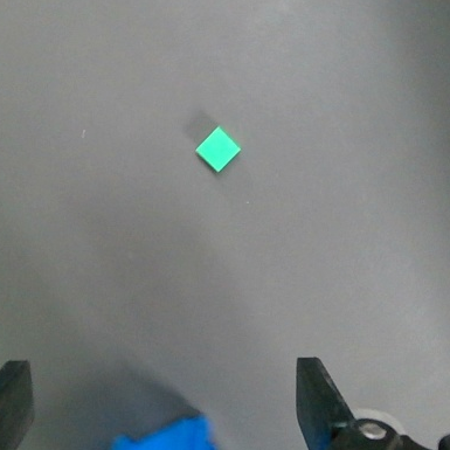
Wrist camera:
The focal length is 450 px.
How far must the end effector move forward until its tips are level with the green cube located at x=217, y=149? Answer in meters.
0.373 m
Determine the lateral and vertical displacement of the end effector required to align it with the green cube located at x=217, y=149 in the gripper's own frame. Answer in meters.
right 0.037 m and up 0.110 m
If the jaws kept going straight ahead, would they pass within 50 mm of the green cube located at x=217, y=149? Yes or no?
no
